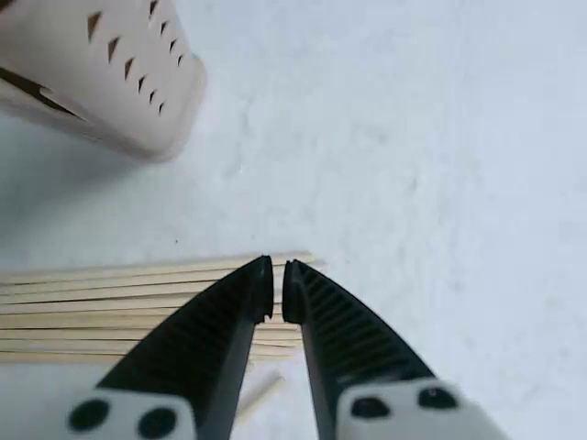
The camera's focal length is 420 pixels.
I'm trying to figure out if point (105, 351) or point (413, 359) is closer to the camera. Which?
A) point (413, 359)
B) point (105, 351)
A)
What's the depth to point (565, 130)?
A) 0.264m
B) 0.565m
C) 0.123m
A)
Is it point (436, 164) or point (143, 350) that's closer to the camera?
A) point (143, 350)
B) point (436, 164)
A)
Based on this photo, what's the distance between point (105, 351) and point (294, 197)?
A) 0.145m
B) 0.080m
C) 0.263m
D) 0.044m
A)
